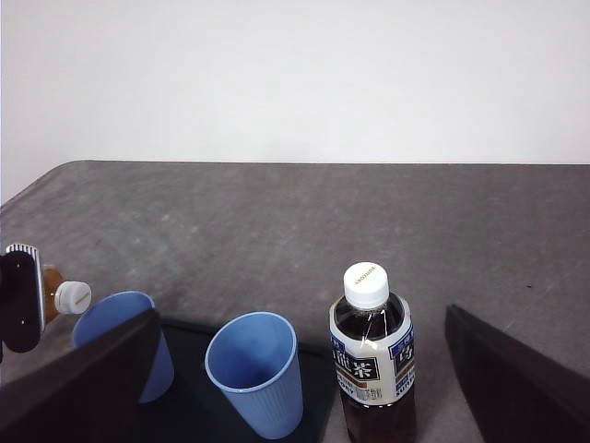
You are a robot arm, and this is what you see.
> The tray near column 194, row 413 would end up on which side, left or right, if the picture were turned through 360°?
left
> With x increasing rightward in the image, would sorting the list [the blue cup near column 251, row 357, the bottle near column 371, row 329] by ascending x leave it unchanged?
yes
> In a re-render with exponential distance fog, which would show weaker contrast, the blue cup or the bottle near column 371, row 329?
the blue cup
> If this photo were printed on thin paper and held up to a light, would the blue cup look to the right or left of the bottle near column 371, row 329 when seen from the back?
right
